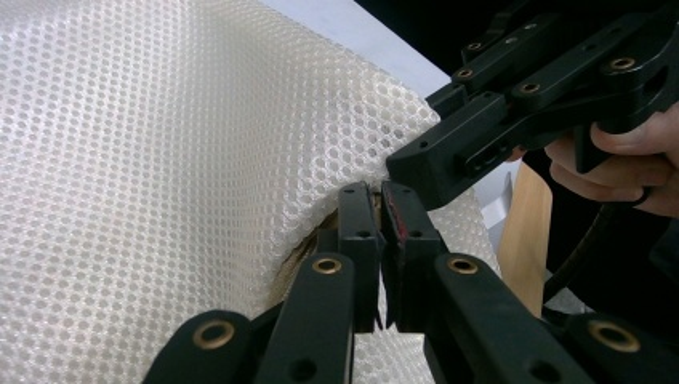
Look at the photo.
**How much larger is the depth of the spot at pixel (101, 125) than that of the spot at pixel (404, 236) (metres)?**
around 0.084 m

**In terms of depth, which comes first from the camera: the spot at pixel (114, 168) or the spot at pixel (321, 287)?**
the spot at pixel (321, 287)

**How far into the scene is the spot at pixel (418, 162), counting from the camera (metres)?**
around 0.109 m

